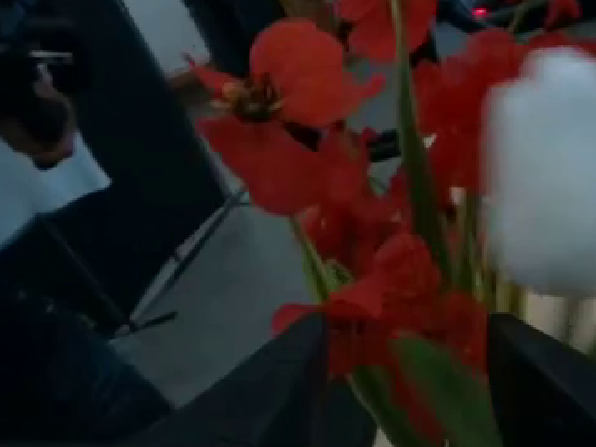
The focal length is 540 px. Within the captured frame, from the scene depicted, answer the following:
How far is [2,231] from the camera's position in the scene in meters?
2.370

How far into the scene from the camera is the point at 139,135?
2.921 m

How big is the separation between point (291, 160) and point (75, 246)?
105.87 inches

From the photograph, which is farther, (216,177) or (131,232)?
(216,177)

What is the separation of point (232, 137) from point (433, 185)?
51 mm

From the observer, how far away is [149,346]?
2550 mm

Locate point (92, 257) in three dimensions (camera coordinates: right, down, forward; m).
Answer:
(-0.960, 0.163, 2.680)

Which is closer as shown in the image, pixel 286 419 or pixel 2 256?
pixel 286 419

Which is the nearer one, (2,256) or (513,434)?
(513,434)

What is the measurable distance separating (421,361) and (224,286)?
8.552 ft

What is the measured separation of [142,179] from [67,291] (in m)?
0.682

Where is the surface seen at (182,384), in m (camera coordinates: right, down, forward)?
(-0.450, 0.639, 2.194)

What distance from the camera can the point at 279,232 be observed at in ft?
9.508

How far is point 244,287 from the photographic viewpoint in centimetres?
257.8

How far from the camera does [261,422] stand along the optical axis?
0.210ft

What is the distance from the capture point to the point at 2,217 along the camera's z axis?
2367 mm

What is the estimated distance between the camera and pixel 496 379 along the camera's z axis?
9.6cm
